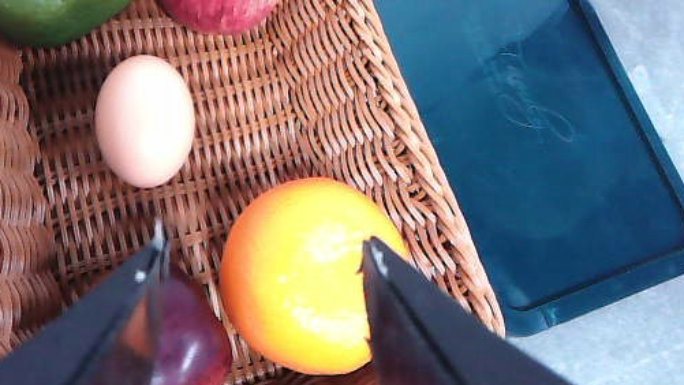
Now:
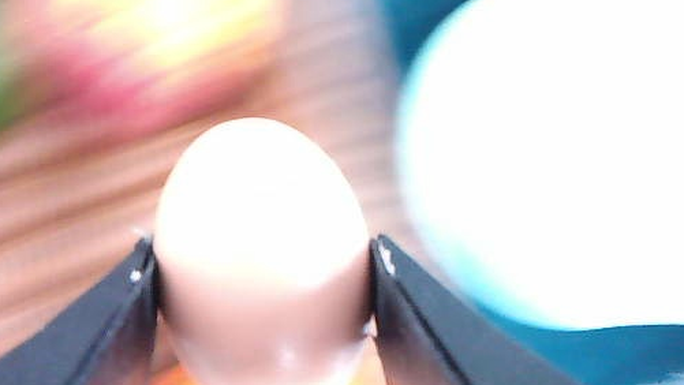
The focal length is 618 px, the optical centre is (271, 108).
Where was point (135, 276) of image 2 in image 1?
on the gripper
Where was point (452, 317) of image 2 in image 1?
on the gripper
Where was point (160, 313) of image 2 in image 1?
on the gripper
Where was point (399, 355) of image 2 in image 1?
on the gripper
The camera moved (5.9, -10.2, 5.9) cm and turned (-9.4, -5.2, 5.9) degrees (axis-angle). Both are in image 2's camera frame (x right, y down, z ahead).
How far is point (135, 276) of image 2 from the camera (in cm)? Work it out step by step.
Same point in image 1: it moves with the camera, so can't triangulate
Estimated depth ~ 10.7 cm
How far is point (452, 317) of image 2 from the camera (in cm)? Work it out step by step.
Same point in image 1: it moves with the camera, so can't triangulate
Estimated depth ~ 9.3 cm
